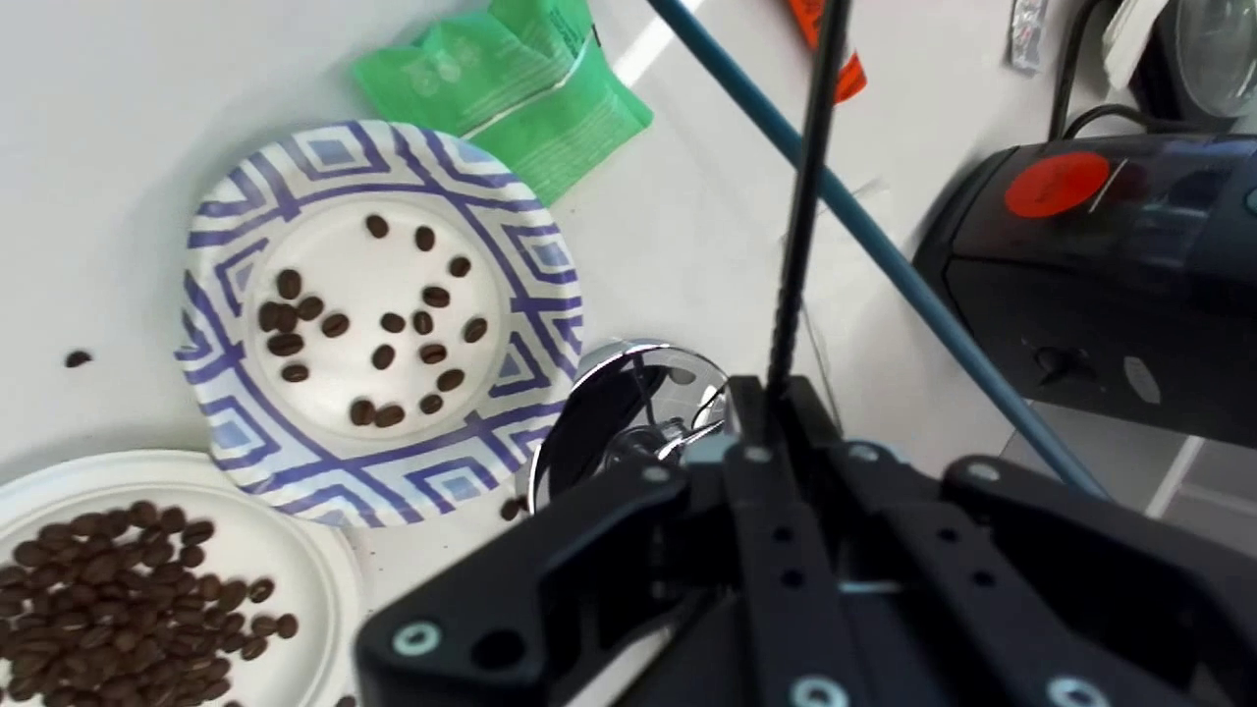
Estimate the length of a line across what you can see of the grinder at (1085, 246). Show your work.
Real size ≈ 15.9 cm
Edge pixels: (1085, 137), (1085, 410)
Size in the image = 410 − 137 = 273 px
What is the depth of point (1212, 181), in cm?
33.6
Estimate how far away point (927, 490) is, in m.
0.122
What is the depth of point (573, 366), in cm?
30.2
